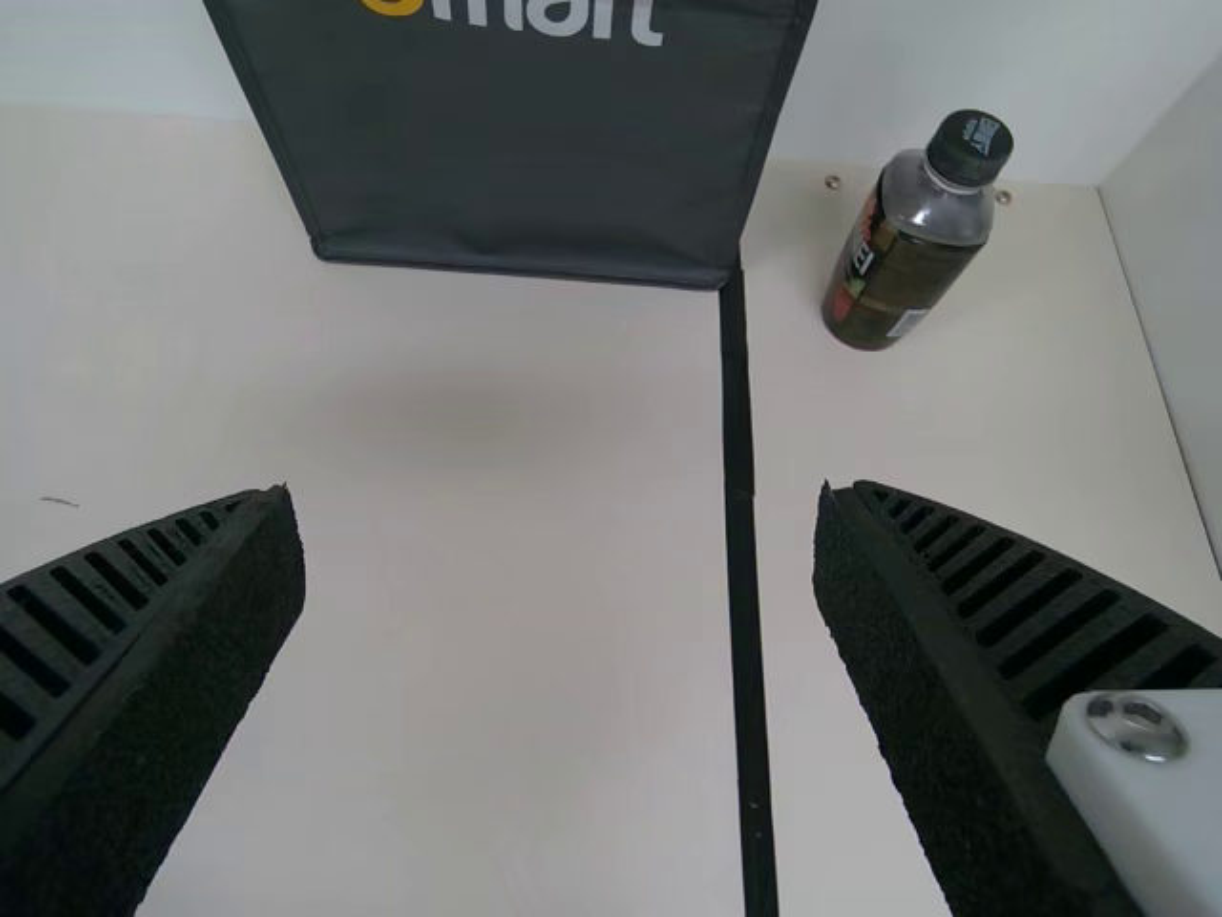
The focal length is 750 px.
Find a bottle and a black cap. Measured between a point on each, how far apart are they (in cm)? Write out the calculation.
Bottle: at (927, 214), depth ≈ 42.3 cm
Black cap: at (969, 151), depth ≈ 39.4 cm
Gap across the image ≈ 2.7 cm
Depth gap = 42.3 - 39.4 = 2.9 cm
Total distance = sqrt(gap across the image^2 + depth gap^2) = sqrt(2.7^2 + 2.9^2) = 4.0 cm
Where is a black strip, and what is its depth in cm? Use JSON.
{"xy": [736, 383], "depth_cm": 50.9}
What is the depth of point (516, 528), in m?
0.454
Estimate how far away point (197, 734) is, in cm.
8.4
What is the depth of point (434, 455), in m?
0.471
